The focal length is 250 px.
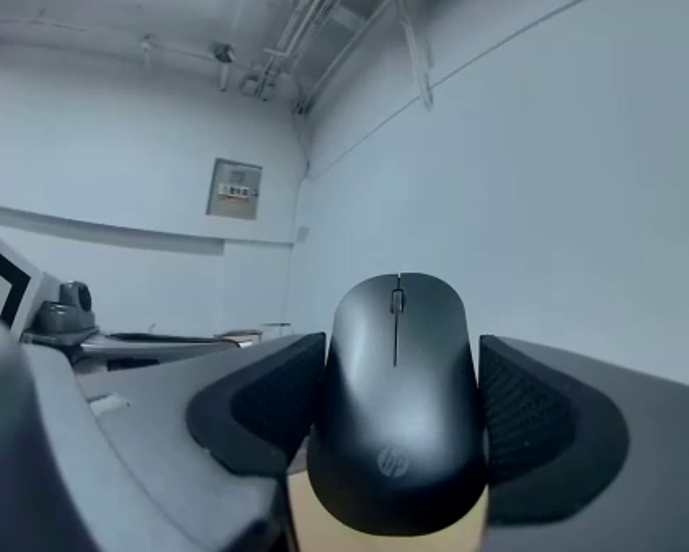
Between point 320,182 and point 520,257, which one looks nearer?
point 520,257

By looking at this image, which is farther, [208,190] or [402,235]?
[208,190]

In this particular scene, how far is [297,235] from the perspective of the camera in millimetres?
2404

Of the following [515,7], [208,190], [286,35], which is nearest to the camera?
[515,7]

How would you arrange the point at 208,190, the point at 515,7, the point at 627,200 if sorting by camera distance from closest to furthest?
the point at 627,200, the point at 515,7, the point at 208,190

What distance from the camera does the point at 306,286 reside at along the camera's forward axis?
2.328m

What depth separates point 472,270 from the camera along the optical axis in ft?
2.746

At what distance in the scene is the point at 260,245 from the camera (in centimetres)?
231.1

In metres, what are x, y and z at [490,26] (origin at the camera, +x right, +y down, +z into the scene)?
(0.584, -1.061, 0.599)

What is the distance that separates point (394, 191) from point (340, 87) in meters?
1.360

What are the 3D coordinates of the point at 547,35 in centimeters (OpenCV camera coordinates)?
(68.3, -82.9, 41.2)

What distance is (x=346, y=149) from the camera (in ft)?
5.474

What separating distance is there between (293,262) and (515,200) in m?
2.057

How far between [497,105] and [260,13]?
6.238ft

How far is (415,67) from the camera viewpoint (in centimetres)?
96.1

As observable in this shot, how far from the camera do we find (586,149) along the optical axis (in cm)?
42.7

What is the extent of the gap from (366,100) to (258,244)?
5.098 feet

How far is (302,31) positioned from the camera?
1.362 metres

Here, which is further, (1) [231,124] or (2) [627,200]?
(1) [231,124]

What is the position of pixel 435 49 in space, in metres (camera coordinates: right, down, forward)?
(0.426, -1.179, 0.897)

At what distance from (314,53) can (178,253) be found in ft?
6.862

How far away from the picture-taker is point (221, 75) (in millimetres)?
1811

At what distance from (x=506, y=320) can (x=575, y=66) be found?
90.1cm
